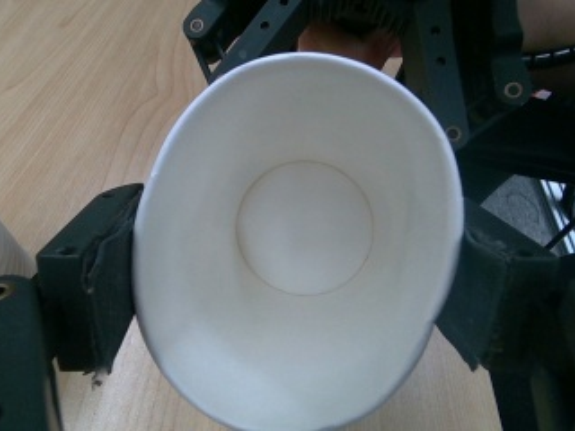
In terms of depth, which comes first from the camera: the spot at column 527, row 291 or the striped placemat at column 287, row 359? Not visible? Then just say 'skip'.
skip

